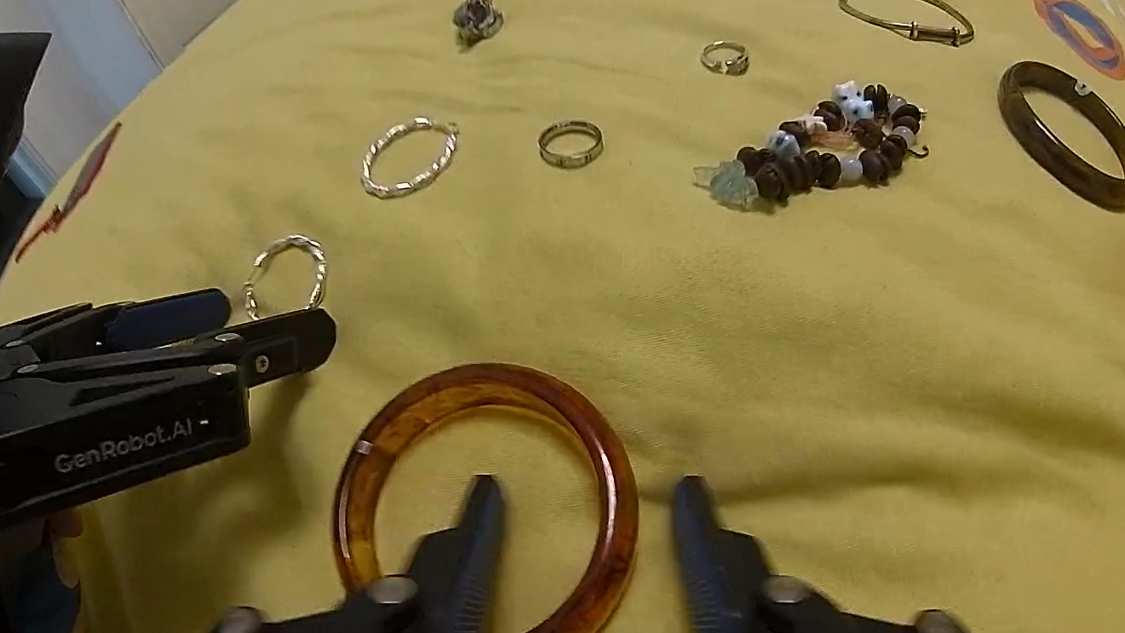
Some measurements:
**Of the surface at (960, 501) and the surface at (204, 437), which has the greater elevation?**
surface at (204, 437)

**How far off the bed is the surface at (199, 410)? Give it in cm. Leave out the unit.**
3.8

